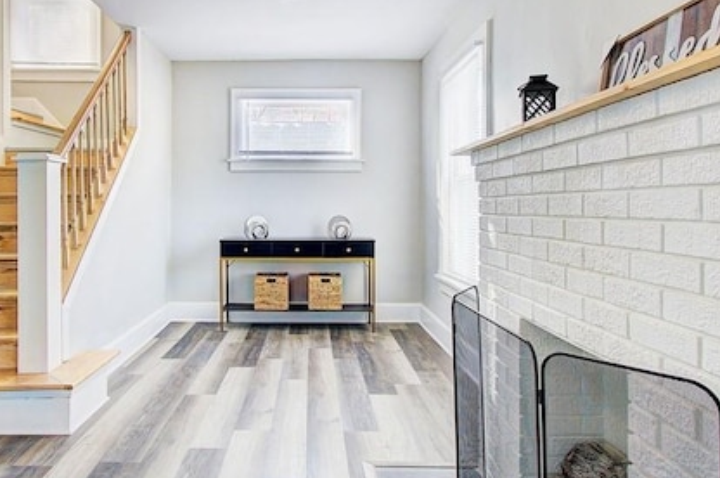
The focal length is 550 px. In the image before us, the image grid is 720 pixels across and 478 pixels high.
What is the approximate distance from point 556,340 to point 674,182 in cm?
68

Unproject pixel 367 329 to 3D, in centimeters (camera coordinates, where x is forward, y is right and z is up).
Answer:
(505, 4, -80)

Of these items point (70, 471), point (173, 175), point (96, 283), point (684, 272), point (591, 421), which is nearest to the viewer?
point (684, 272)

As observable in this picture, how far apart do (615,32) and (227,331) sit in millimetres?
3854

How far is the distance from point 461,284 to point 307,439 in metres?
1.84

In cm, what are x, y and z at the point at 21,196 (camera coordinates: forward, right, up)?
(262, -173, 21)

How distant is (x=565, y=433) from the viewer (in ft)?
4.53

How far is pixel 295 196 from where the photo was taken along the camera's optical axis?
17.3 feet

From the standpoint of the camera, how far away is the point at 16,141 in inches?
169

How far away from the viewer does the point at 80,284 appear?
3107 mm

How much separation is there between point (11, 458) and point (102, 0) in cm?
282

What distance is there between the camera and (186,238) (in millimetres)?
5196

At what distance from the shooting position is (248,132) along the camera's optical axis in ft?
16.9

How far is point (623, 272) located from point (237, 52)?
429cm

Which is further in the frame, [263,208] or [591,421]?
[263,208]

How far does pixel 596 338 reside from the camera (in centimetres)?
145

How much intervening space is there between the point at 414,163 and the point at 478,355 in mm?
3710

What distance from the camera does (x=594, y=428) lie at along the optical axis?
1309mm

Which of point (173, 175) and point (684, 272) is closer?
point (684, 272)

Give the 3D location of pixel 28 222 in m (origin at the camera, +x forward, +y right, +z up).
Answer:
(2.62, -1.69, 0.08)

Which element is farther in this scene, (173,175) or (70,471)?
(173,175)

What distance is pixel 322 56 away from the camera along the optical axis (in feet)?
16.5

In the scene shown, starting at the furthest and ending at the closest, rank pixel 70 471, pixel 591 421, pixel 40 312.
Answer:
pixel 40 312, pixel 70 471, pixel 591 421
